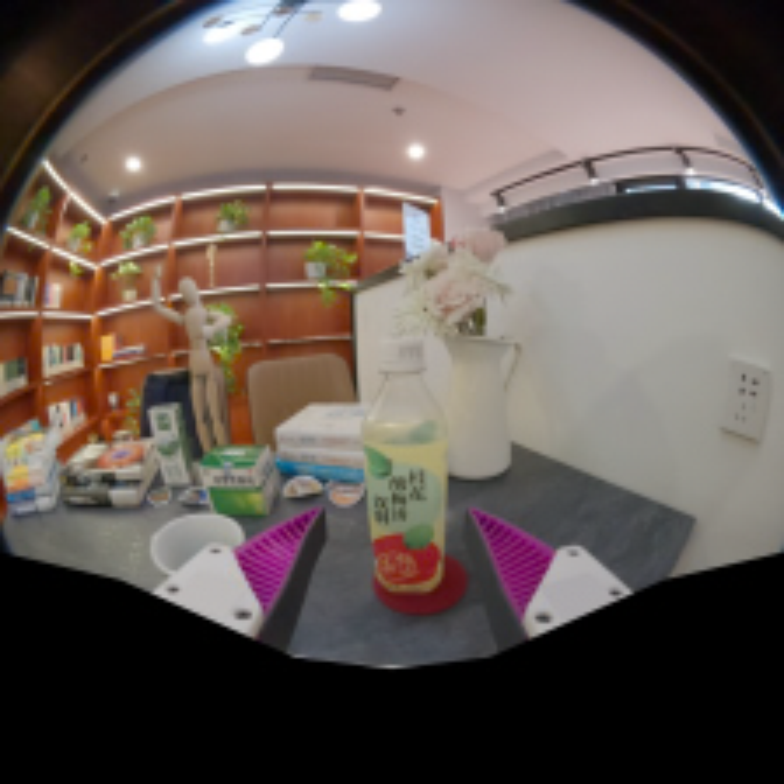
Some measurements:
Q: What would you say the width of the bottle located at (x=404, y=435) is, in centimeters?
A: 5.1 centimeters, roughly.
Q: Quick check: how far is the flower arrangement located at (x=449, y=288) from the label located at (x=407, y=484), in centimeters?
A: Estimated: 26.3 centimeters.
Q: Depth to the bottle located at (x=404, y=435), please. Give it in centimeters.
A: Estimated at 18.0 centimeters.
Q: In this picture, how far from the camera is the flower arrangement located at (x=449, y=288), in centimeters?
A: 36.1 centimeters, roughly.
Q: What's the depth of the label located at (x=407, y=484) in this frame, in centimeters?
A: Roughly 18.3 centimeters.
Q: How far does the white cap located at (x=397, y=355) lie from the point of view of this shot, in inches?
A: Depth: 7.4 inches.
